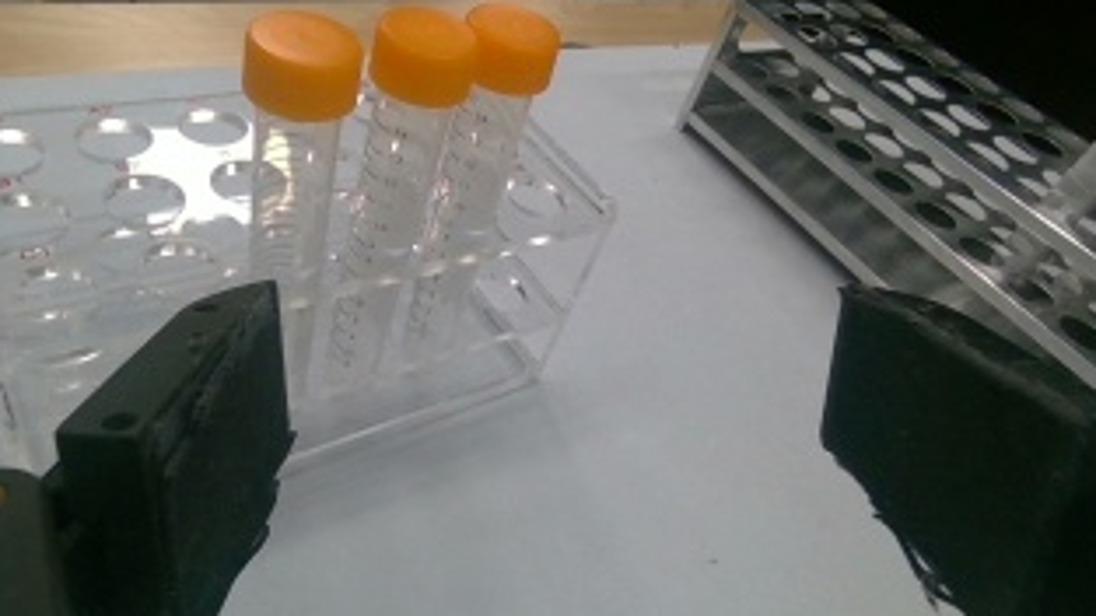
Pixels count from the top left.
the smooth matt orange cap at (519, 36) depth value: 157 mm
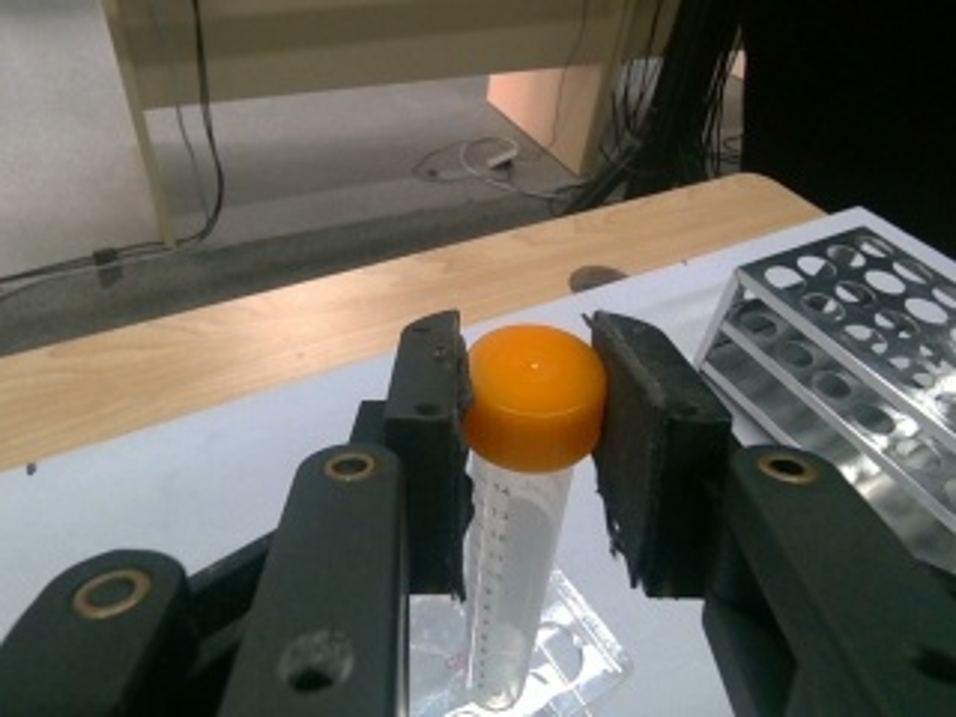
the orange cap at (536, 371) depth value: 89 mm
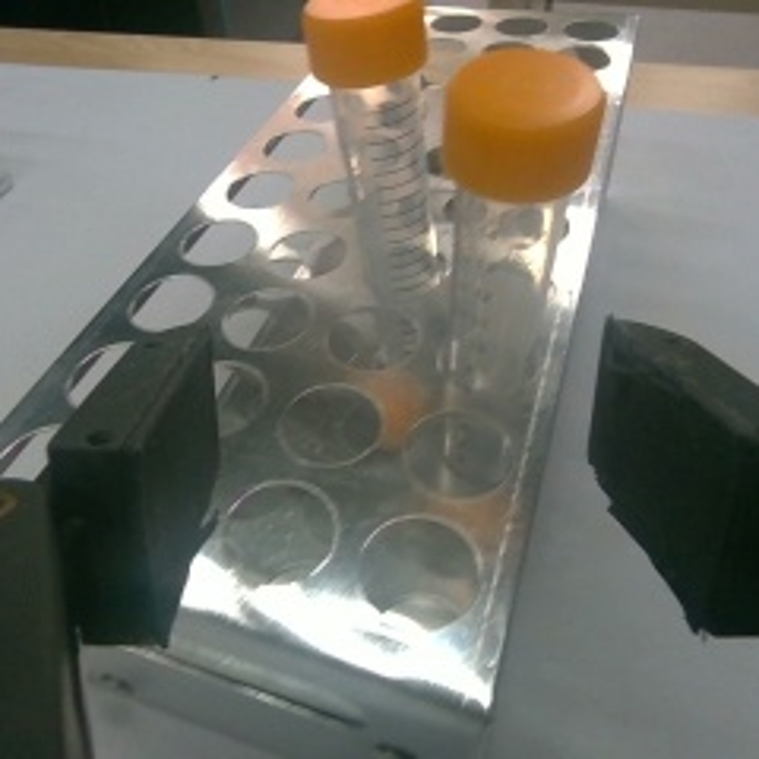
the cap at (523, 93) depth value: 87 mm
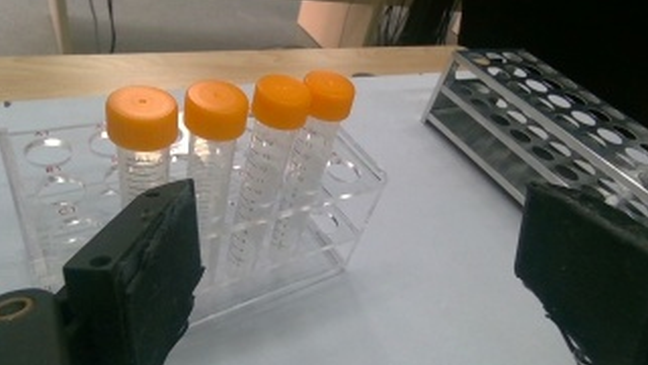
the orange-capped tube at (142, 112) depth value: 128 mm
